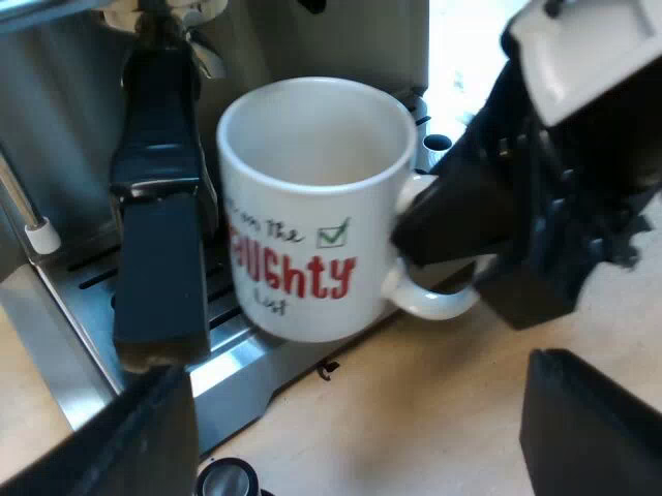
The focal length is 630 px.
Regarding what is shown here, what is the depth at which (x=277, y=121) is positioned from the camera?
285 millimetres

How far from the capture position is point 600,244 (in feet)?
0.586

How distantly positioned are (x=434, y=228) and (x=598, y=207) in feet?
0.222

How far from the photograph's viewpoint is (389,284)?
28.5cm

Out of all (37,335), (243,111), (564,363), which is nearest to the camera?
(564,363)

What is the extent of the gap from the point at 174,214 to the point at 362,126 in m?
0.145

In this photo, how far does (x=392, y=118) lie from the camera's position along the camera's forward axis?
0.896 ft

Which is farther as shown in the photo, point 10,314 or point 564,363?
point 10,314

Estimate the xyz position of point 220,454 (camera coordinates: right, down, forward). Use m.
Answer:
(-0.061, 0.098, 0.323)

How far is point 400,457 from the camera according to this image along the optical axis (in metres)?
0.326

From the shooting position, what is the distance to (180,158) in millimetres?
173

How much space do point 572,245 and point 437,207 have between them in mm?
68

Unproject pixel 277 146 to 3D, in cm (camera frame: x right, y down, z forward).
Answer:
(-2.9, -5.5, 29.3)

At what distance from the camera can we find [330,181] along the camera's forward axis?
312 millimetres

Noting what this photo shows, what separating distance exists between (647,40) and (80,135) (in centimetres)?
25.0

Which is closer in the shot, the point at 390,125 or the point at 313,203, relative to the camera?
the point at 313,203

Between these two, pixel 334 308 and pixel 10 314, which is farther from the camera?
pixel 10 314

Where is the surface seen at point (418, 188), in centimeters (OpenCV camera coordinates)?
(3.1, -3.0, 25.0)

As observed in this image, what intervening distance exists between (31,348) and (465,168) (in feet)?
0.742

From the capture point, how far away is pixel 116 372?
290 millimetres

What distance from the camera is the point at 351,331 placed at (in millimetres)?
295

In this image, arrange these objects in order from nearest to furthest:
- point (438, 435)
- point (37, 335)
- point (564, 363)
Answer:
1. point (564, 363)
2. point (37, 335)
3. point (438, 435)

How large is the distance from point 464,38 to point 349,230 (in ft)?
1.509
